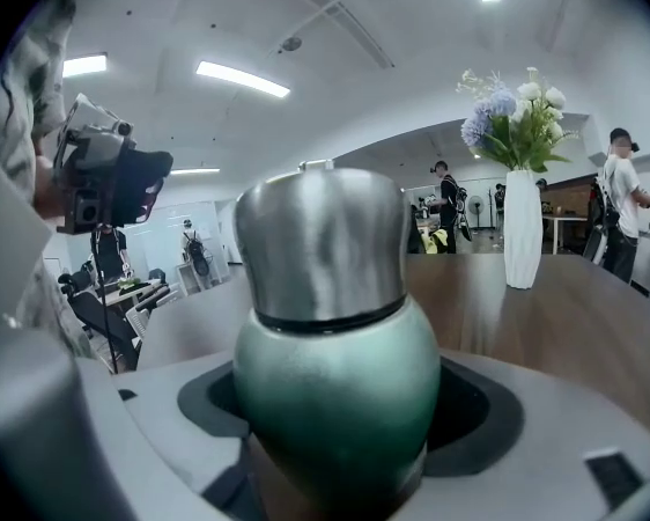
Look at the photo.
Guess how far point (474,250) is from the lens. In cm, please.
292.6cm.
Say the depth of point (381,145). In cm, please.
253.0cm.
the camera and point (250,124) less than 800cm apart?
Yes.
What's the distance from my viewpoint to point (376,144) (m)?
2.478m.
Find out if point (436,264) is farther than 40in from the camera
No.
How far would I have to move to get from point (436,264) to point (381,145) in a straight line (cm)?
291.1cm.
